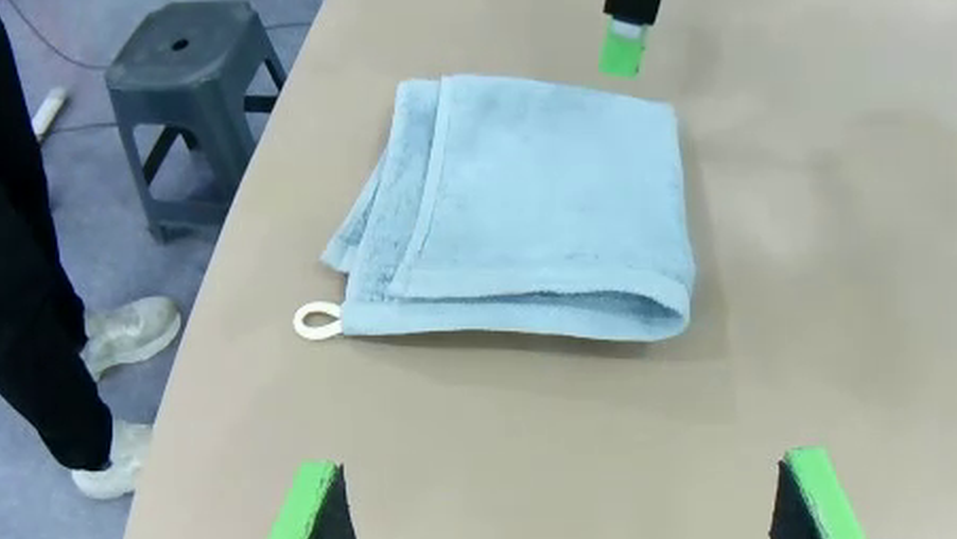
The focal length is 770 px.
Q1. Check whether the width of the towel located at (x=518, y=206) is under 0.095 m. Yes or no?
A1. No.

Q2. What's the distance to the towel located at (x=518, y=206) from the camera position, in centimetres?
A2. 45.5

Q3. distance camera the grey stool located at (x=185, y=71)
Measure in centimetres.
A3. 122.6

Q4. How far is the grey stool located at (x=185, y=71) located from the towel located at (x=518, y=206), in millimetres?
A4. 1047

